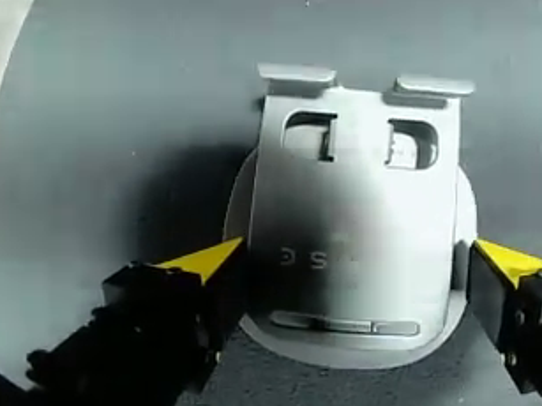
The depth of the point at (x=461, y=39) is 11.1 cm.
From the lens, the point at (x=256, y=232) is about 10.9 cm away.
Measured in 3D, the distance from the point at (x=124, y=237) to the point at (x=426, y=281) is 10.8 cm.
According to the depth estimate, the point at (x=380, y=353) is 11.8 cm from the camera.
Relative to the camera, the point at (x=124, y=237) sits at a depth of 13.9 cm.
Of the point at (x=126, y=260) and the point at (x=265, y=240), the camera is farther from the point at (x=126, y=260).
